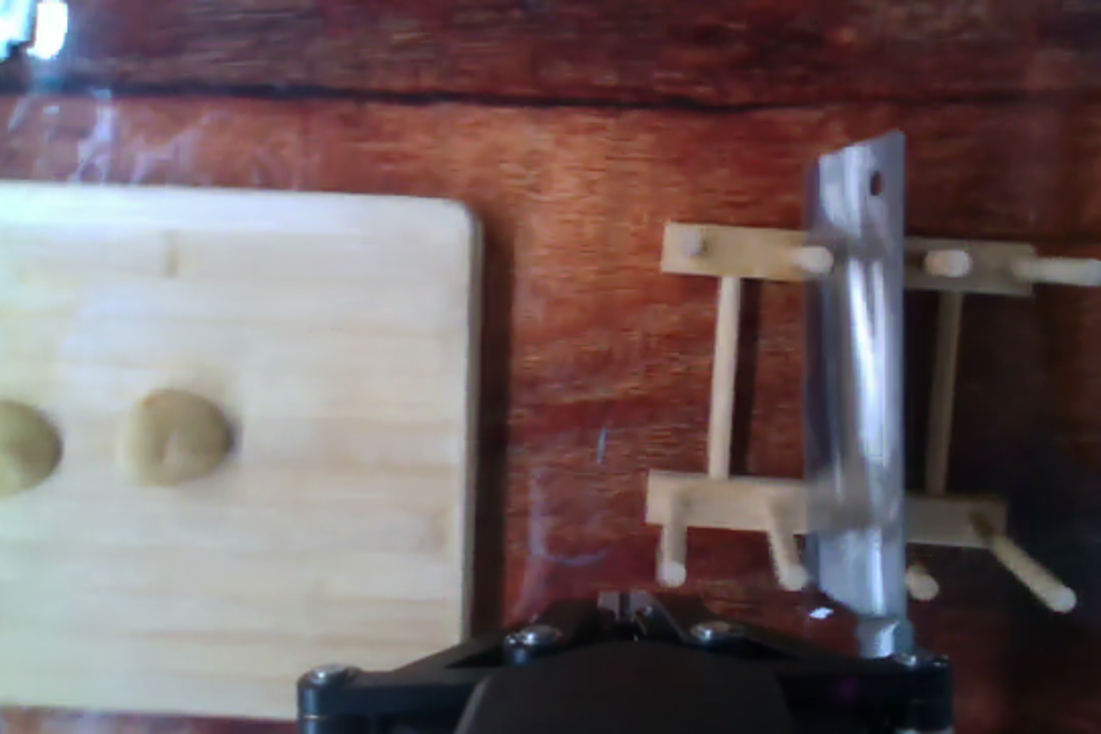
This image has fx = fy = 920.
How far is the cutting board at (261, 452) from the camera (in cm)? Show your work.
Real span ≈ 18.2 cm
Edges: (64, 447), (471, 459)
Span in pixels = sqrt((471 - 64)^2 + (459 - 447)^2) = 407 px
Depth = focal length * real span / span in pixels = 920 * 18.2 / 407 = 41.1 cm
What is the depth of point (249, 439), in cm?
40.9
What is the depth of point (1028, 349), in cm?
40.9
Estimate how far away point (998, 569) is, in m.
0.420
